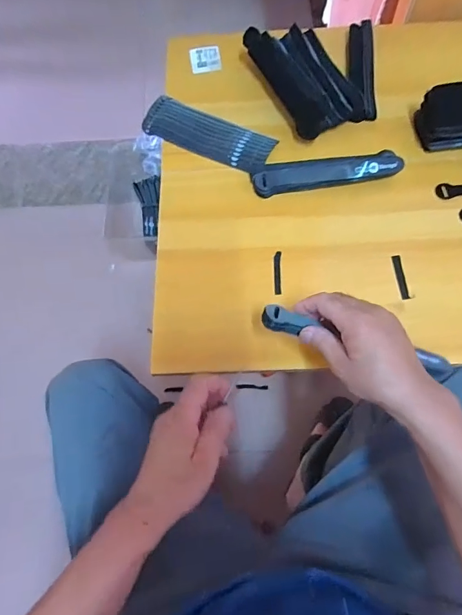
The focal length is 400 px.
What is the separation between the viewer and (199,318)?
492 millimetres

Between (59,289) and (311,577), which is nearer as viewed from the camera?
(311,577)

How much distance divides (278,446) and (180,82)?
0.717 m

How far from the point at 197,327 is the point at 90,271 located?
0.687 metres

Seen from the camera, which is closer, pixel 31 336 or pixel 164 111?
pixel 164 111

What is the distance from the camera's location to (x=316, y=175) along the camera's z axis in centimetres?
54.2

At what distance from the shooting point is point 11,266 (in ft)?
3.342

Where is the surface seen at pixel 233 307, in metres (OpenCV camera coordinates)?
(0.004, 0.000, 0.500)

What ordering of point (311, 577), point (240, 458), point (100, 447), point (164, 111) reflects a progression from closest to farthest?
point (311, 577) → point (100, 447) → point (164, 111) → point (240, 458)

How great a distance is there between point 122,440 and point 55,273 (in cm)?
69.3

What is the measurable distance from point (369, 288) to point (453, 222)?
15.1 centimetres

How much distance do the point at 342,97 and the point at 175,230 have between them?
0.311 m

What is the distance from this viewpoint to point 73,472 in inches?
18.69

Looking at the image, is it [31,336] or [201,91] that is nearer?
[201,91]

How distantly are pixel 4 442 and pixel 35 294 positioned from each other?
0.370m

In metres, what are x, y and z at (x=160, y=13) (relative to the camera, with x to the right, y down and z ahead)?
(-0.358, -1.507, 2.033)

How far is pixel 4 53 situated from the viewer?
1900 mm

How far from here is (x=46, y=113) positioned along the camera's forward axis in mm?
2038

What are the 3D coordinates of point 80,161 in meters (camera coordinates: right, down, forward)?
(-0.464, -0.450, 1.225)

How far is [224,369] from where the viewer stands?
1.546 ft

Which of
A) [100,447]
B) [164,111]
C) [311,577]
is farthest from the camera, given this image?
[164,111]

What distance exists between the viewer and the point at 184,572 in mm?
439

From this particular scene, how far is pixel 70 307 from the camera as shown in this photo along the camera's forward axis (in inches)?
41.14
